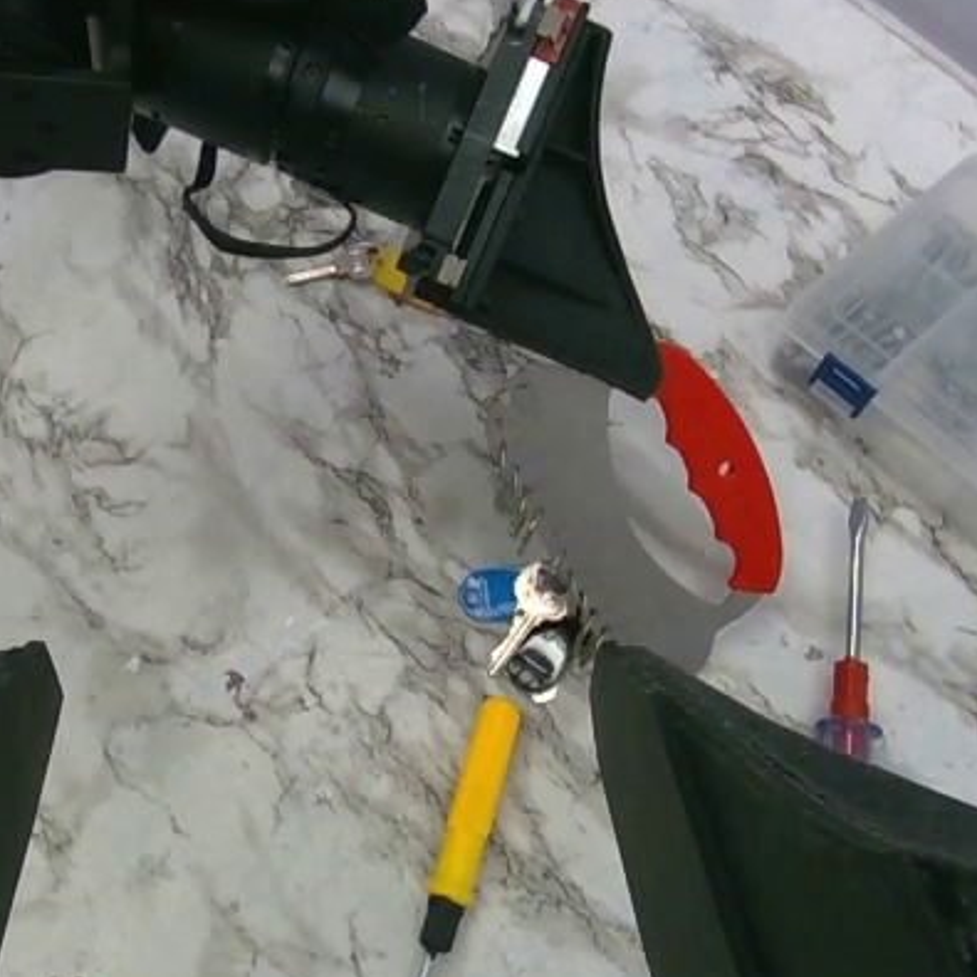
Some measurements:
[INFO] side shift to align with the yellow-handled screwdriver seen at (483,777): 5.6 centimeters to the right
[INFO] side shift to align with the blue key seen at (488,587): 6.4 centimeters to the right
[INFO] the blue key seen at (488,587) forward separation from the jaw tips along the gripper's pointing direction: 17.4 centimeters
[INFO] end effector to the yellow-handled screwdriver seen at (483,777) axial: 9.3 centimeters
